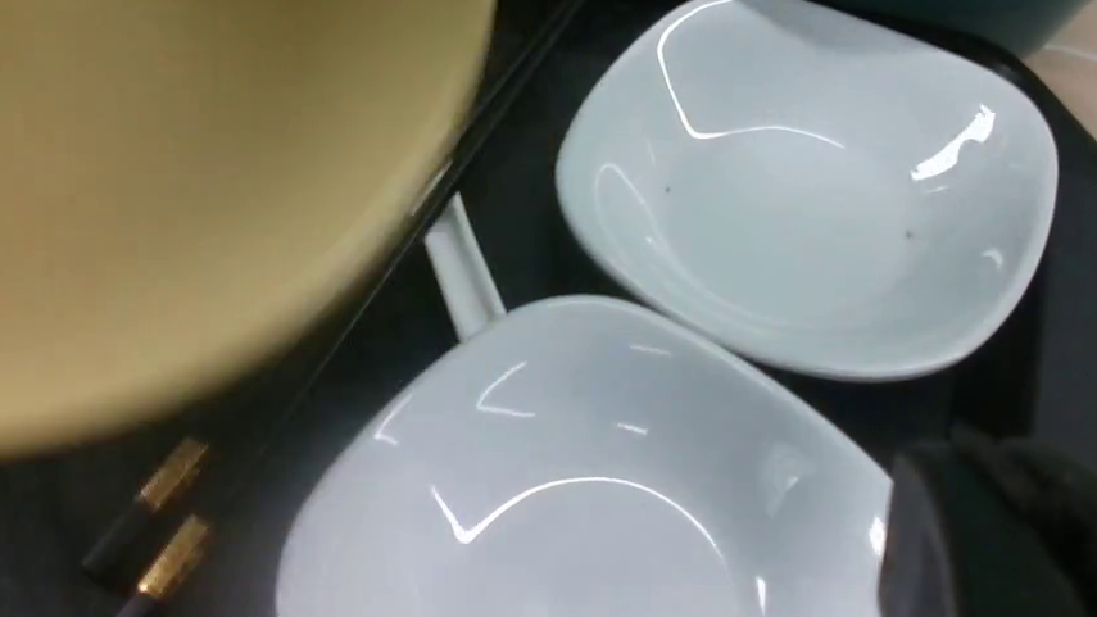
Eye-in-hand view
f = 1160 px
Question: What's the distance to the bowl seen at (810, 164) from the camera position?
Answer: About 14.7 in.

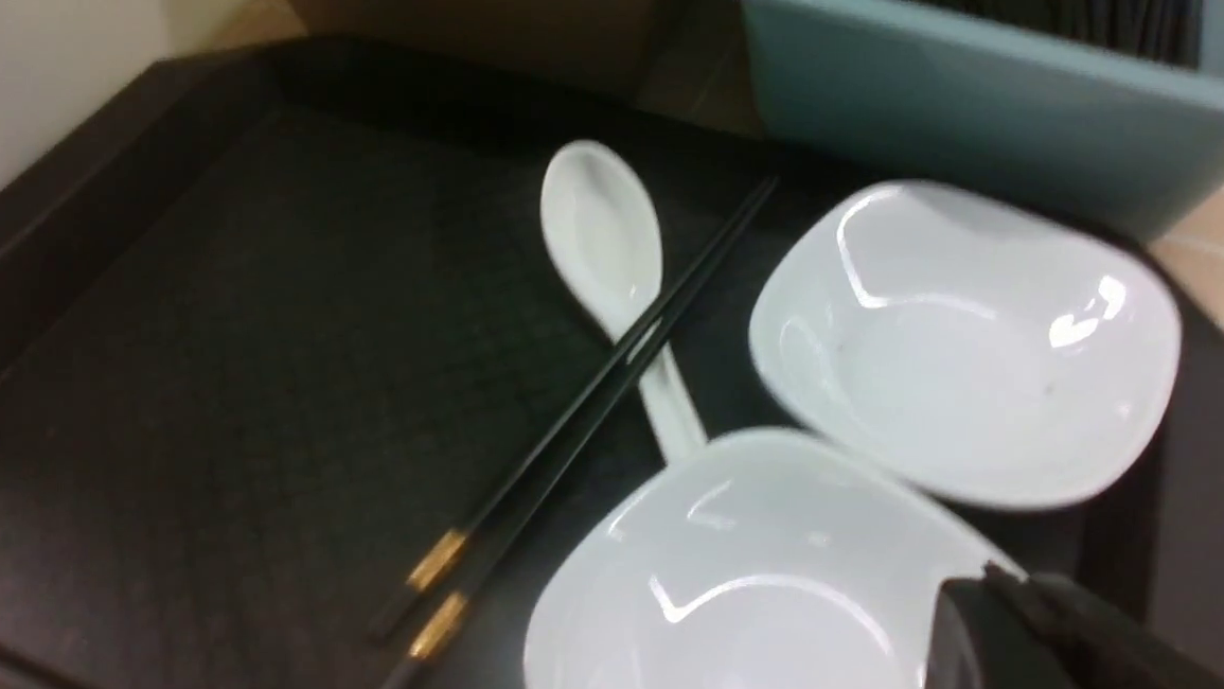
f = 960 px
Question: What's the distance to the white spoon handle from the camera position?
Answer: About 13.4 in.

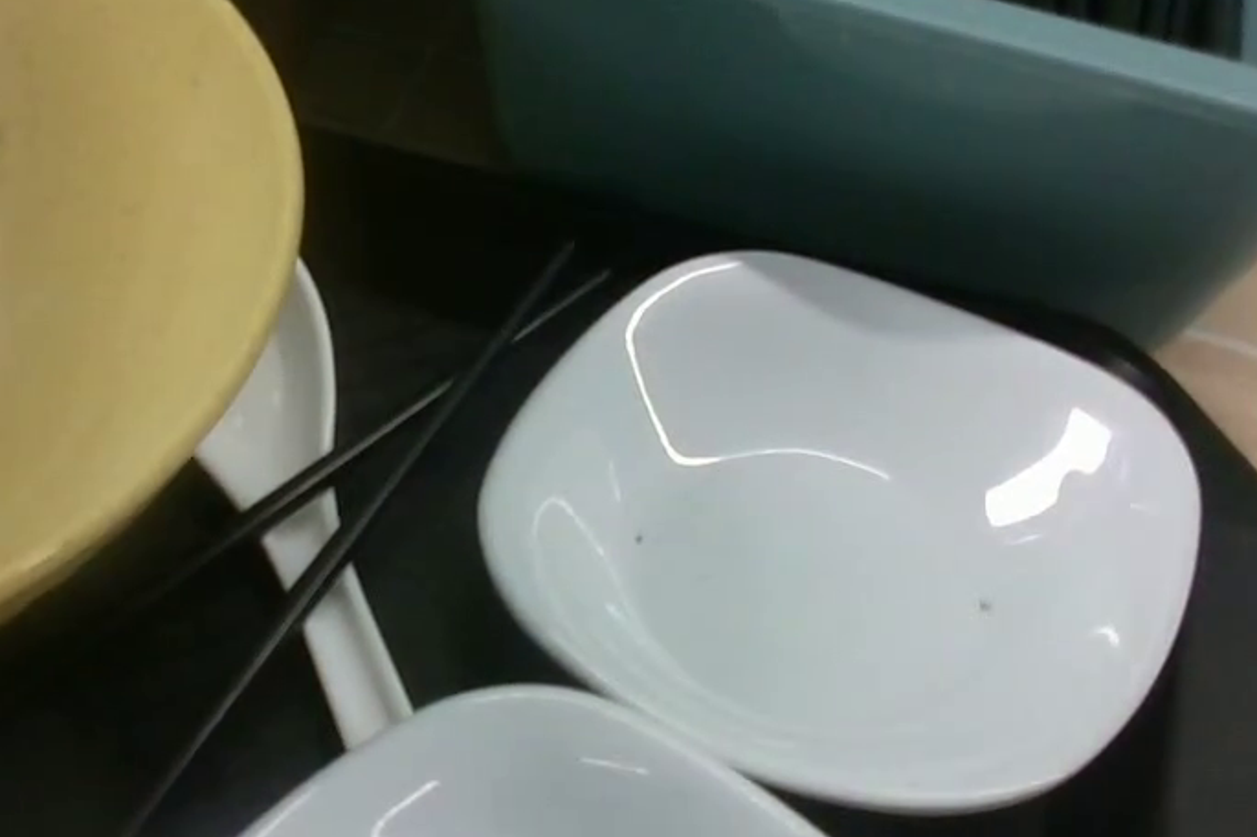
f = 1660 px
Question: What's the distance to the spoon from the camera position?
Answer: About 14.7 in.

